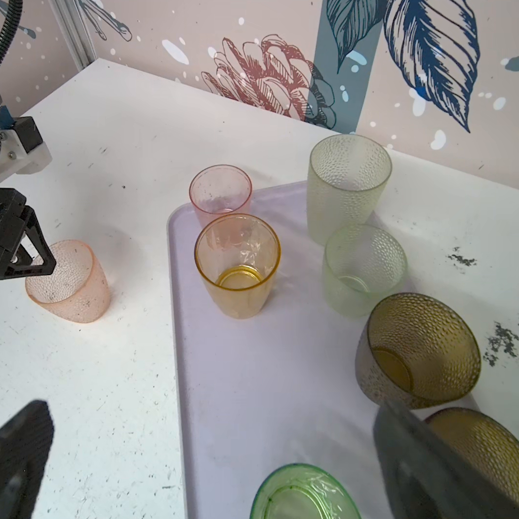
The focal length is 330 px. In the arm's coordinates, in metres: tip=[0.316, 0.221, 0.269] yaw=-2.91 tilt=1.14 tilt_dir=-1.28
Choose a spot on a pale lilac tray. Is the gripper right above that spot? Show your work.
Pale lilac tray: pixel (275, 406)
Where the gripper would land: (243, 476)
Error right in the picture ≈ 0.034 m
Error up in the picture ≈ 0.053 m
Picture right, in the arm's axes = (cos(yaw), sin(yaw)) = (cos(-2.91), sin(-2.91)) = (-0.973, -0.230)
Picture up, in the arm's axes = (-sin(yaw), cos(yaw)) = (0.230, -0.973)
Move = error right × picture right + error up × picture up = 0.034 × (-0.973, -0.230) + 0.053 × (0.230, -0.973) = (-0.021, -0.059) m
Target = tip + move = (0.316, 0.221) + (-0.021, -0.059) = (0.295, 0.162) m
Length of the move = √((-0.021)² + (-0.059)²) = 0.063 m
Lined up (within 0.02 m)? 0.063 ≥ 0.02, so no
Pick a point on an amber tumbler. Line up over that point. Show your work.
Amber tumbler: pixel (418, 359)
Where the gripper would land: (243, 476)
Error right in the picture ≈ 0.169 m
Error up in the picture ≈ 0.080 m
Picture right, in the arm's axes = (cos(yaw), sin(yaw)) = (cos(-2.91), sin(-2.91)) = (-0.973, -0.230)
Picture up, in the arm's axes = (-sin(yaw), cos(yaw)) = (0.230, -0.973)
Move = error right × picture right + error up × picture up = 0.169 × (-0.973, -0.230) + 0.080 × (0.230, -0.973) = (-0.146, -0.117) m
Target = tip + move = (0.316, 0.221) + (-0.146, -0.117) = (0.170, 0.104) m
Length of the move = √((-0.146)² + (-0.117)²) = 0.187 m
Lined up already (within 0.02 m)? 0.187 ≥ 0.02, so no
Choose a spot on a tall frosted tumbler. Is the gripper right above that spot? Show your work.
Tall frosted tumbler: pixel (349, 164)
Where the gripper would land: (243, 476)
Error right in the picture ≈ 0.141 m
Error up in the picture ≈ 0.269 m
Picture right, in the arm's axes = (cos(yaw), sin(yaw)) = (cos(-2.91), sin(-2.91)) = (-0.973, -0.230)
Picture up, in the arm's axes = (-sin(yaw), cos(yaw)) = (0.230, -0.973)
Move = error right × picture right + error up × picture up = 0.141 × (-0.973, -0.230) + 0.269 × (0.230, -0.973) = (-0.075, -0.294) m
Target = tip + move = (0.316, 0.221) + (-0.075, -0.294) = (0.241, -0.073) m
Length of the move = √((-0.075)² + (-0.294)²) = 0.303 m
Lined up (within 0.02 m)? 0.303 ≥ 0.02, so no
